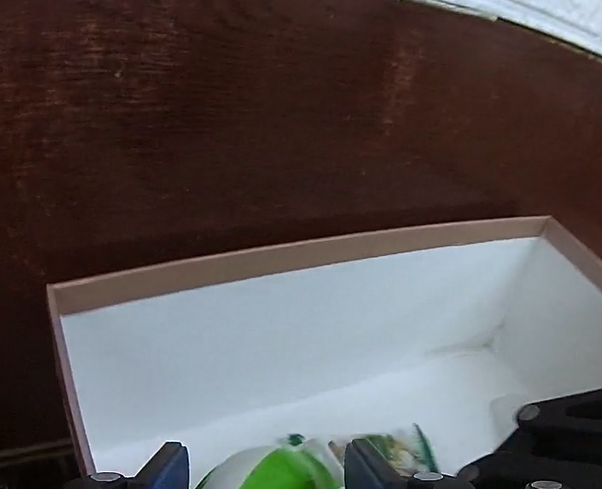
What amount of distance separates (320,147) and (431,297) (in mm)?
132

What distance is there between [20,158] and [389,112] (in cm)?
15.8

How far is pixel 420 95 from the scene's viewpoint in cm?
24.6

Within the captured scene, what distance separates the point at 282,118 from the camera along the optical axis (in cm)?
21.9

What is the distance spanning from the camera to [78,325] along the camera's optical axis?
20.2 centimetres

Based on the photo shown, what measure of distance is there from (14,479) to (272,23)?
24.2 cm

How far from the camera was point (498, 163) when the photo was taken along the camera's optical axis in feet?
0.977

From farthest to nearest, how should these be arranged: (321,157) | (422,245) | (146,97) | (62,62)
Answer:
(422,245) → (321,157) → (146,97) → (62,62)

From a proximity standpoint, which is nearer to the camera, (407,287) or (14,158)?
(14,158)

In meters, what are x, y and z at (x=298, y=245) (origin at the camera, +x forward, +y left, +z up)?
(0.243, 0.001, 0.000)

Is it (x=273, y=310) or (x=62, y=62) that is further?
(x=273, y=310)

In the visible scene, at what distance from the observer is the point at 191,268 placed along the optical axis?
22.0cm

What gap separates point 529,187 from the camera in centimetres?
32.4

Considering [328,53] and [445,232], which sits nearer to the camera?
[328,53]

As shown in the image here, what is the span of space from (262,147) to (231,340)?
0.308 ft

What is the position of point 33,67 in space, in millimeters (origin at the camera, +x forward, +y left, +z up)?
(160, 87, 62)

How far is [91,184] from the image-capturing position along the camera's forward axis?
0.631 ft

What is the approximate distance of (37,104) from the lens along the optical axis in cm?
16.7

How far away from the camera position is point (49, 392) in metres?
0.230

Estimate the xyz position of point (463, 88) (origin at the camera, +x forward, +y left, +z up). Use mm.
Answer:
(257, -81, 80)

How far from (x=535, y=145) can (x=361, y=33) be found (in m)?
0.151

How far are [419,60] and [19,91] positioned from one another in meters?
0.168

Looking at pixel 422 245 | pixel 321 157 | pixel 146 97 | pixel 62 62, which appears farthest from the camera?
pixel 422 245
